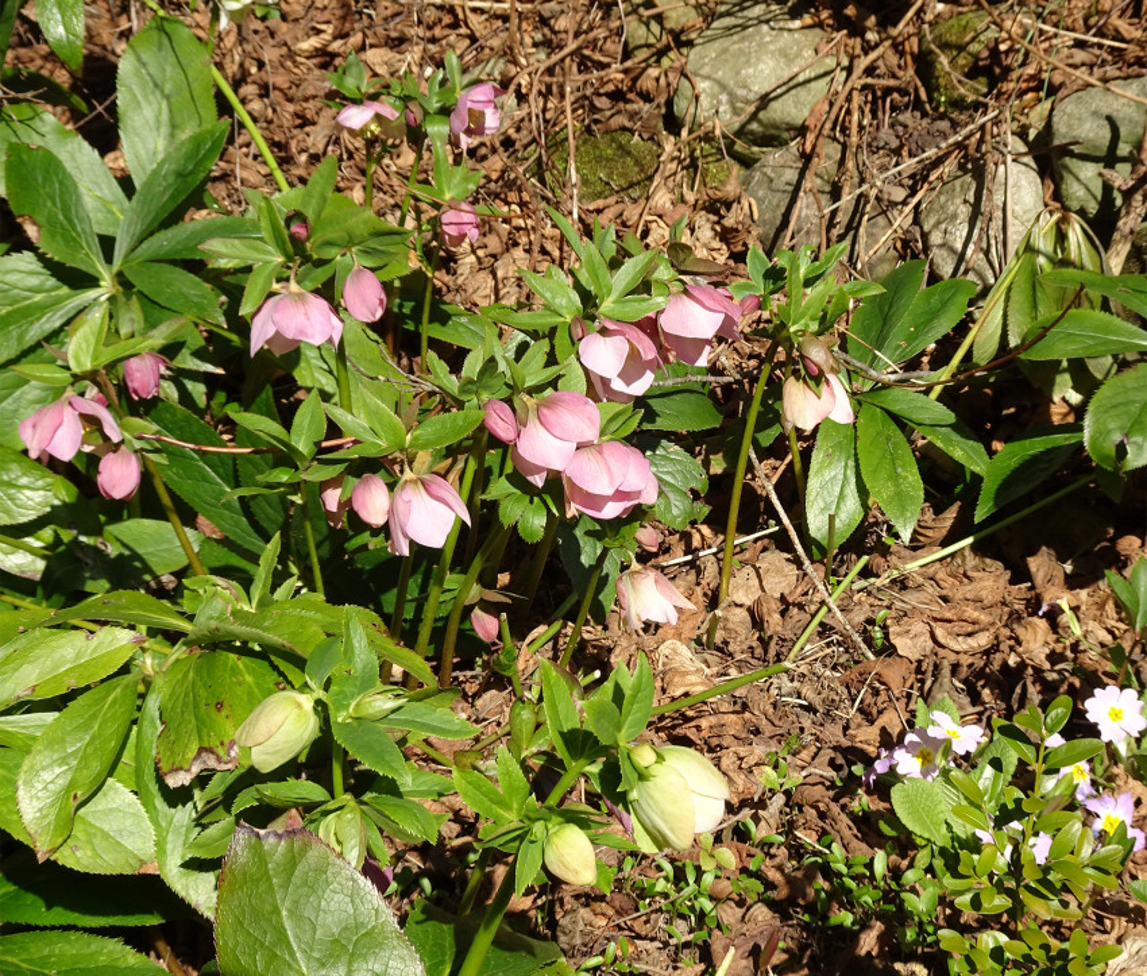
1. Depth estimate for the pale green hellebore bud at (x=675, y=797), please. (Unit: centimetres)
67.1 centimeters.
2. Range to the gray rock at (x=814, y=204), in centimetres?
124.0 centimeters.
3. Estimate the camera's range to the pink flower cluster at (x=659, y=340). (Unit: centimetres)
85.5 centimeters.
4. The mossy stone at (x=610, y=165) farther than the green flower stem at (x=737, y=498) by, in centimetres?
31.6 centimeters.
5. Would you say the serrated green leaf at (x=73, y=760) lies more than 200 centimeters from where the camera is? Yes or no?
No.
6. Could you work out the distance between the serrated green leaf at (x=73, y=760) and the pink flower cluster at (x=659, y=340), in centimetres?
44.8 centimeters.
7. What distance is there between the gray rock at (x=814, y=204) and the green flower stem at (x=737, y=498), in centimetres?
37.9 centimeters.
